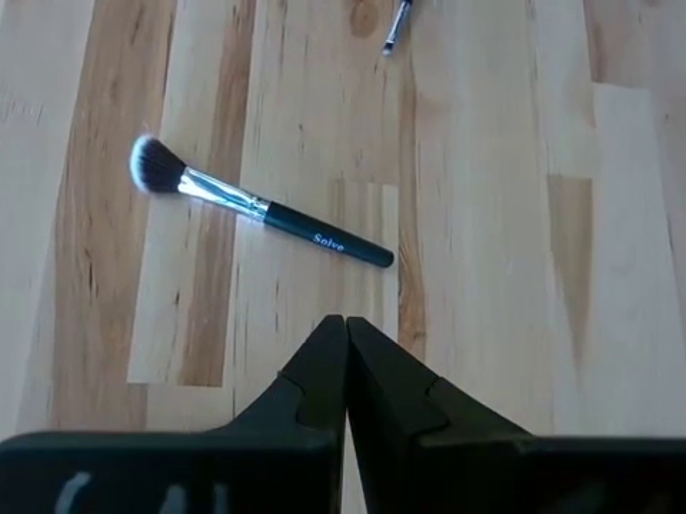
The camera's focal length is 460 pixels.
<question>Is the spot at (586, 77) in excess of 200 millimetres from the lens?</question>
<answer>yes</answer>
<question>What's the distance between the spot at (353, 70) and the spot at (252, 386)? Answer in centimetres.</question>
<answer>18.4 centimetres</answer>
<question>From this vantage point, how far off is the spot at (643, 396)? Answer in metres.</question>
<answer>0.267 metres</answer>
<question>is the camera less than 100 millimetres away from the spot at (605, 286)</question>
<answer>no</answer>
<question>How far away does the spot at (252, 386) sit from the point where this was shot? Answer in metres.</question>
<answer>0.217 metres</answer>
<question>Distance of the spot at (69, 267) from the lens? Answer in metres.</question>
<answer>0.209 metres</answer>
